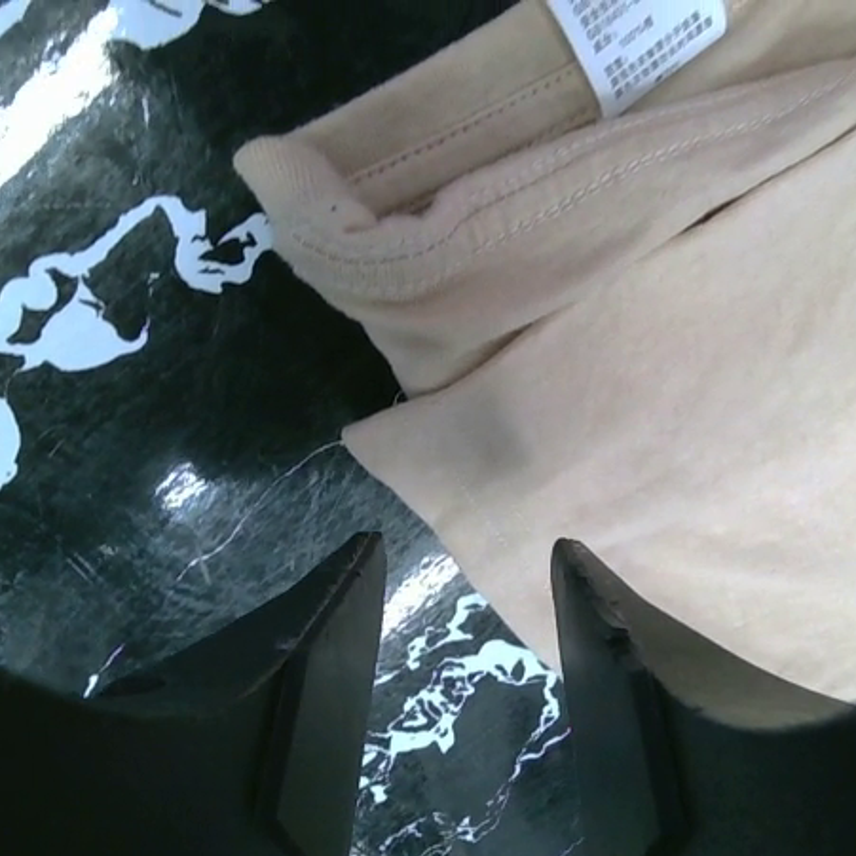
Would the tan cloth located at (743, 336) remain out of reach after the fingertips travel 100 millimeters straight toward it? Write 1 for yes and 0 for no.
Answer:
0
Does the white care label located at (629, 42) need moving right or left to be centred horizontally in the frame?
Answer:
left
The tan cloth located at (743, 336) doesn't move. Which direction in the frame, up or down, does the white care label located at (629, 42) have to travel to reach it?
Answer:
down
